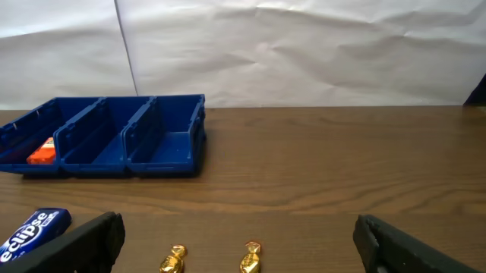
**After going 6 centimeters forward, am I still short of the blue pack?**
Yes

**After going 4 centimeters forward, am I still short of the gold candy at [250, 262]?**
Yes

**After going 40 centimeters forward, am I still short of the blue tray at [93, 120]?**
No

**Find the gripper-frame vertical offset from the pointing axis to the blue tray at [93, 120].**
10.5 centimeters down

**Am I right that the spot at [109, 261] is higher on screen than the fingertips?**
No

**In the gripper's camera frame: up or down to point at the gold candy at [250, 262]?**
Down

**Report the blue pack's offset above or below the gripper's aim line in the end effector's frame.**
14.6 centimeters down

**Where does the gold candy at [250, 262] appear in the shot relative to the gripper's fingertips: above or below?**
Below

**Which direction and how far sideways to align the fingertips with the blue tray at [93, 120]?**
26.6 centimeters to the left

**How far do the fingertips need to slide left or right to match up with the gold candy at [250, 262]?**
0.8 centimeters to the right

